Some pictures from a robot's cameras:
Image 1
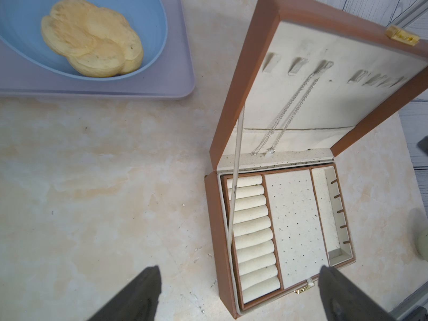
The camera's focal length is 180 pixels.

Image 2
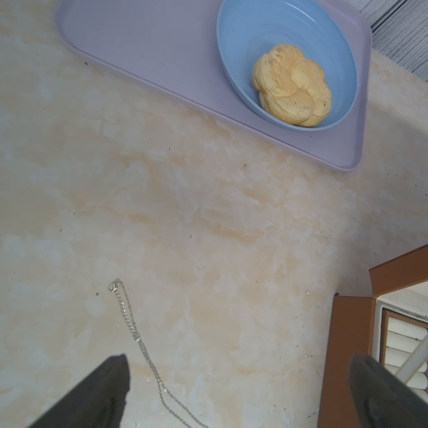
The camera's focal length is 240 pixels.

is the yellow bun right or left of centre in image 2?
Right.
